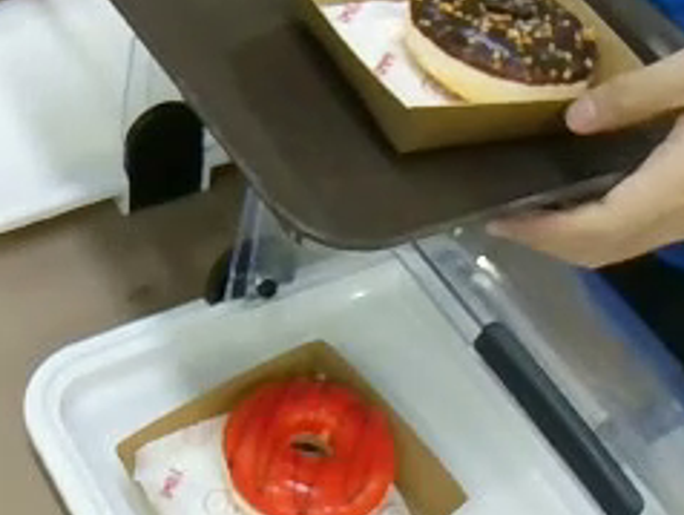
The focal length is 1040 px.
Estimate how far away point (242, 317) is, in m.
0.606
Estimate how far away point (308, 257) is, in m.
0.629
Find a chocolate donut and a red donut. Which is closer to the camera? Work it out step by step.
Chocolate donut: pixel (490, 35), depth ≈ 45.5 cm
Red donut: pixel (311, 453), depth ≈ 54.7 cm
Depths: 45.5 < 54.7
Closer to the camera: chocolate donut
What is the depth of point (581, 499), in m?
0.591
